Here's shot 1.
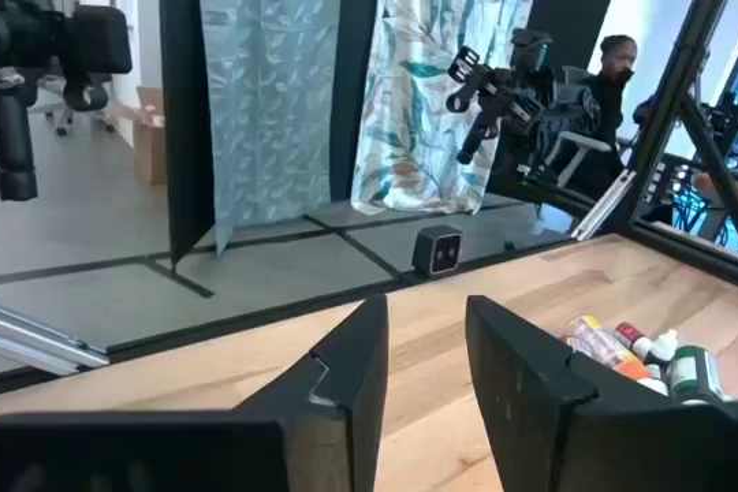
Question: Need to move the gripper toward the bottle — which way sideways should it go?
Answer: right

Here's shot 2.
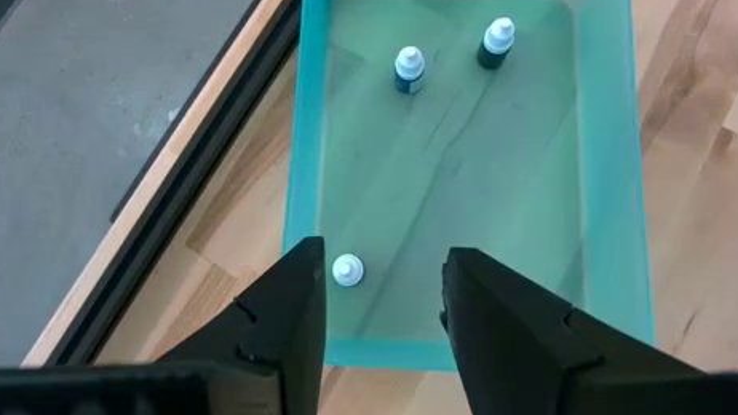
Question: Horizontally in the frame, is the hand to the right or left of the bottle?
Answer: left

